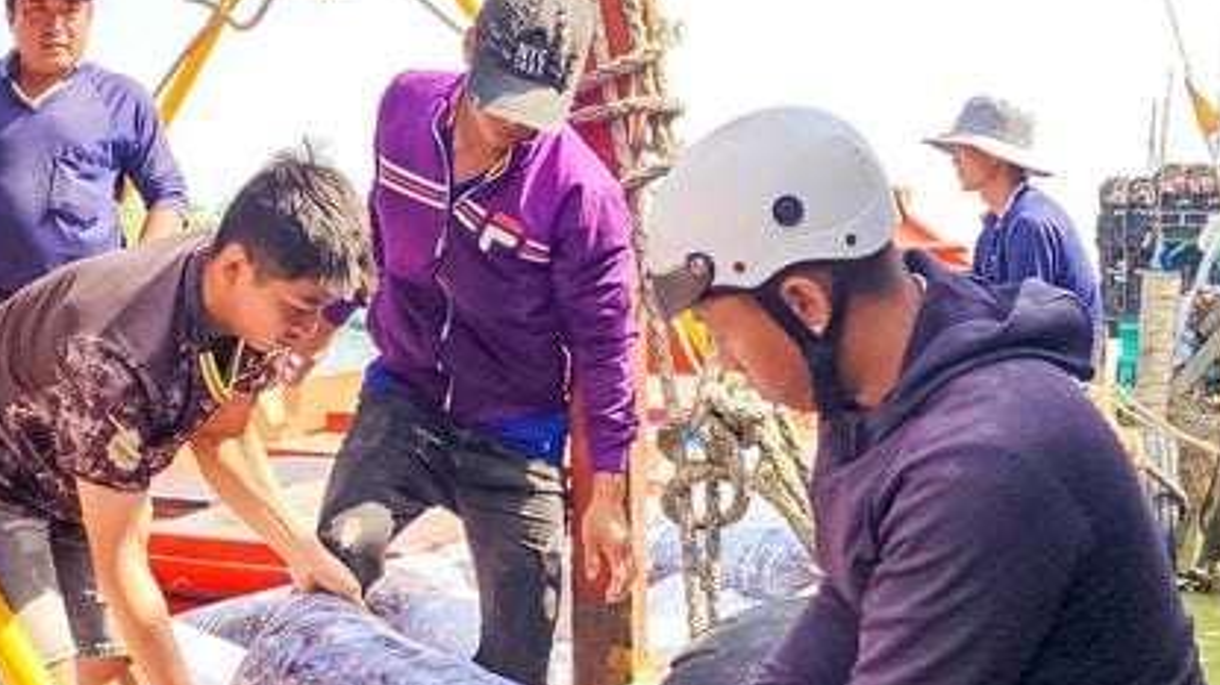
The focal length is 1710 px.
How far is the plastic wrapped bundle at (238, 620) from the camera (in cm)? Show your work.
Edges: (184, 622), (297, 593)
Actual span ≈ 32.5 cm
Span in pixels = √((297 − 184)² + (622 − 593)²) = 117 px
Distance = focal length × actual span ÷ span in pixels = 1710 × 32.5 ÷ 117 = 475.0 cm
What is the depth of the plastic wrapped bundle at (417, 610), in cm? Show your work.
Edges: (370, 588), (479, 632)
Actual span ≈ 33.6 cm
Span in pixels = √((479 − 370)² + (632 − 588)²) = 118 px
Distance = focal length × actual span ÷ span in pixels = 1710 × 33.6 ÷ 118 = 486.9 cm
